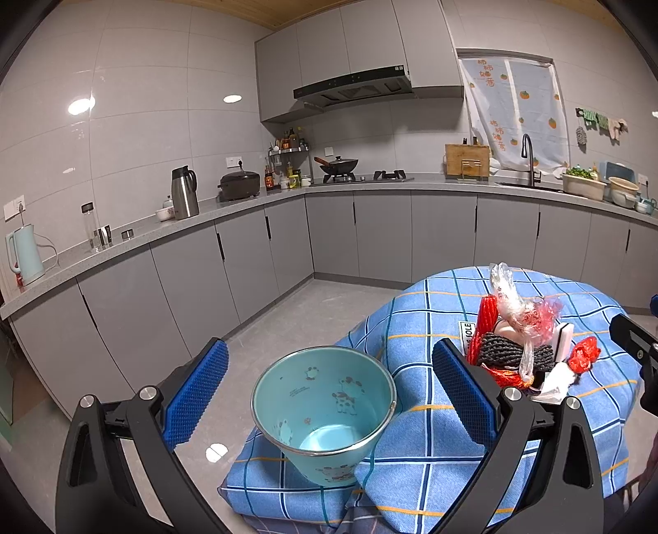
Question: Tell me the distance from the viewpoint to the spot at pixel (404, 233). (in metres) Number only.
Answer: 1.6

Question: How do the spot at pixel (188, 150) and the spot at pixel (258, 142) compare, which is closer to the camera?
Answer: spot at pixel (188, 150)

Question: Would you say the spot at pixel (411, 245) lies more than 1m from where the camera is?
Answer: yes

Question: how far between the spot at pixel (258, 142) and the spot at pixel (176, 202)
(in metres) Number only.
Answer: 1.3

